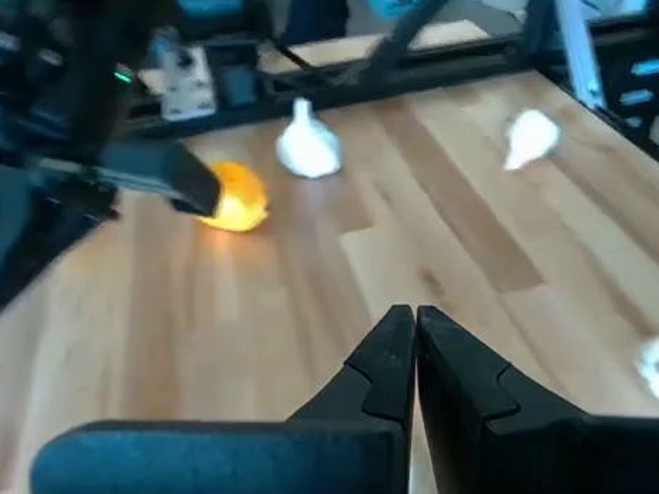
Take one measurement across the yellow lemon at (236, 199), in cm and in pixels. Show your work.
True size ≈ 5.2 cm
Endpoints: (232, 229), (242, 165)
Size in the image = √((242 - 232)² + (229 - 165)²) = 65 px
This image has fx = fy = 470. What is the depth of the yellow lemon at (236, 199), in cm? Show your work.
Depth = focal length × true size / size in the image = 470 × 5.2 / 65 = 37.6 cm
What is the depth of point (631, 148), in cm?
45.4
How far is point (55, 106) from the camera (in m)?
0.21
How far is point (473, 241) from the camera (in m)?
0.37
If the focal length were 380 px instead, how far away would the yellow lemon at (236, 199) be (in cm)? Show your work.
Depth = focal length × true size / size in the image = 380 × 5.2 / 65 = 30.4 cm
